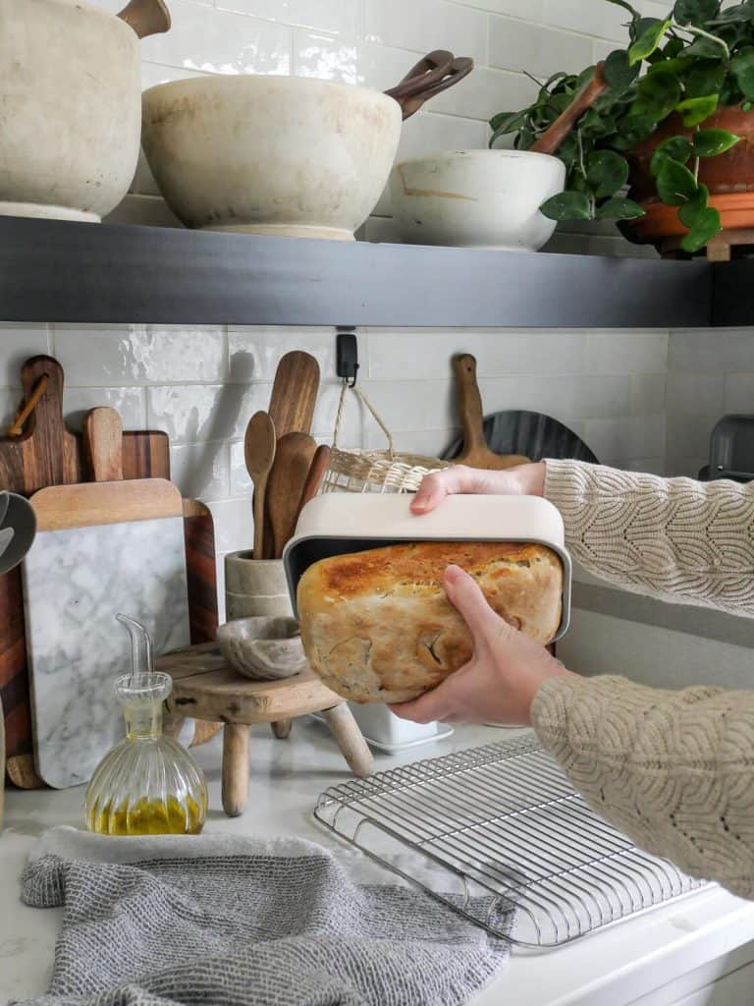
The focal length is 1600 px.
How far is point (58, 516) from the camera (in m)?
1.754
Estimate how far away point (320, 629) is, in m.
1.272
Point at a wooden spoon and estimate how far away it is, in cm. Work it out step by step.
Location: (259, 469)
Endpoints: (258, 558), (259, 412)
Size in pixels = sqrt((259 - 258)^2 + (558 - 412)^2) = 146 px
True size ≈ 16.8 cm
Depth = focal length * true size / size in pixels = 1600 * 16.8 / 146 = 184.1 cm
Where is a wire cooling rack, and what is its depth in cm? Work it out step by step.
Location: (502, 842)
Endpoints: (327, 791), (698, 887)
Size in pixels = sqrt((698 - 327)^2 + (887 - 791)^2) = 383 px
True size ≈ 38.5 cm
Depth = focal length * true size / size in pixels = 1600 * 38.5 / 383 = 160.8 cm
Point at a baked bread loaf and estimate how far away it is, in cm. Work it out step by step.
Location: (414, 612)
Endpoints: (303, 642), (561, 576)
Size in pixels = sqrt((561 - 303)^2 + (642 - 576)^2) = 266 px
True size ≈ 21.3 cm
Depth = focal length * true size / size in pixels = 1600 * 21.3 / 266 = 128.1 cm
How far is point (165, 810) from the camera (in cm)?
160.9
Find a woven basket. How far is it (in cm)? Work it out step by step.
Location: (374, 463)
Endpoints: (331, 449), (447, 467)
Size in pixels = sqrt((447 - 331)^2 + (467 - 449)^2) = 117 px
True size ≈ 13.6 cm
Depth = focal length * true size / size in pixels = 1600 * 13.6 / 117 = 186.0 cm
